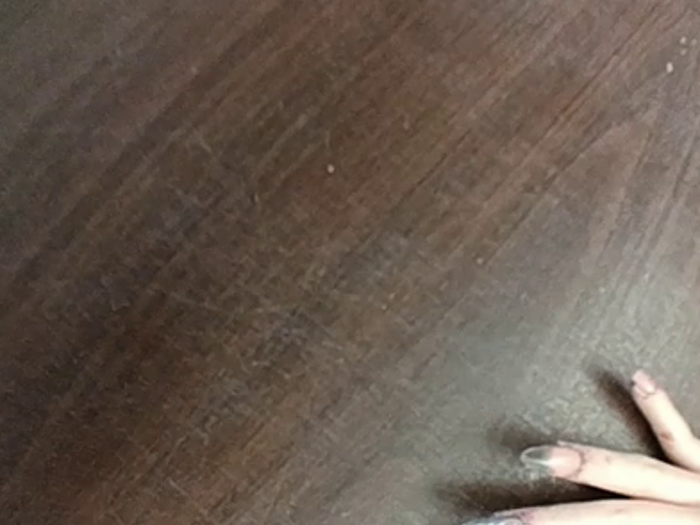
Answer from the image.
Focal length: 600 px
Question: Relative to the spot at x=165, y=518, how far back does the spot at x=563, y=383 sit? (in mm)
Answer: The spot at x=563, y=383 is farther by 29 millimetres.

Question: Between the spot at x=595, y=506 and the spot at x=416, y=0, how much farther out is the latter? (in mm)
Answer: Approximately 43 millimetres.

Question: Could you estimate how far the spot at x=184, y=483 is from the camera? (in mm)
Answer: About 183 millimetres.

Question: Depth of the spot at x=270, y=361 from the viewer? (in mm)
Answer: The camera is 194 millimetres from the spot at x=270, y=361.

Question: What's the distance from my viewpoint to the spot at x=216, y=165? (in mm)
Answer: About 202 millimetres from the camera.

